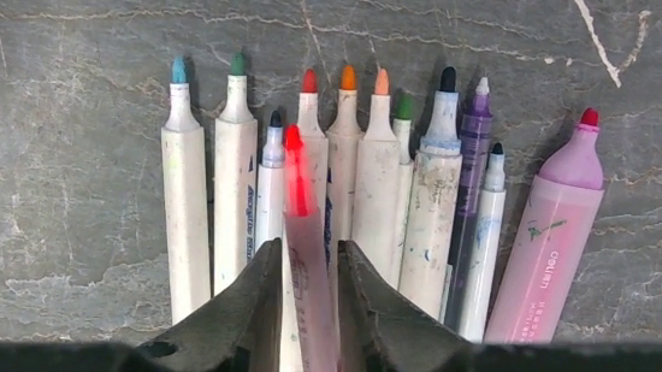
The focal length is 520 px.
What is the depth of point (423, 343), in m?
0.077
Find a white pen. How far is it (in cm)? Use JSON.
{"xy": [494, 184], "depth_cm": 17.3}
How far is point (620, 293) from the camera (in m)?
0.200
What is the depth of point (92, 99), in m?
0.155
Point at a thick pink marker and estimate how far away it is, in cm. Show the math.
Location: (565, 196)
Edge pixels: (521, 219), (585, 242)
Apparent size = sqrt((585 - 521)**2 + (242 - 219)**2) = 68 px
True size ~ 2.2 cm
Depth = focal length * true size / apparent size = 520 * 2.2 / 68 = 16.8 cm
